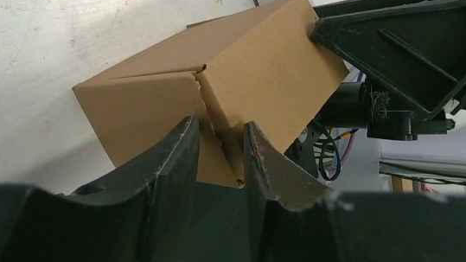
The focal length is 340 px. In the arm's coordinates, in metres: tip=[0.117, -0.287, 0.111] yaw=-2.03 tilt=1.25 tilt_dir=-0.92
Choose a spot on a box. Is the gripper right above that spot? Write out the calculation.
Box: at (216, 79)
Spot straight below the gripper: (162, 126)
Error right in the picture ≈ -0.008 m (measured in the arm's xy plane; from this camera angle, the point appears right of the landing spot)
Error up in the picture ≈ 0.019 m
Picture right, in the arm's axes = (cos(yaw), sin(yaw)) = (cos(-2.03), sin(-2.03)) = (-0.443, -0.896)
Picture up, in the arm's axes = (-sin(yaw), cos(yaw)) = (0.896, -0.443)
Move = error right · picture right + error up · picture up = -0.008 · (-0.443, -0.896) + 0.019 · (0.896, -0.443) = (0.021, -0.001) m
Target = tip + move = (0.117, -0.287) + (0.021, -0.001) = (0.138, -0.288) m
Length of the move = √(0.021² + (-0.001)²) = 0.021 m
Lined up (within 0.02 m)? 0.021 ≥ 0.02, so no
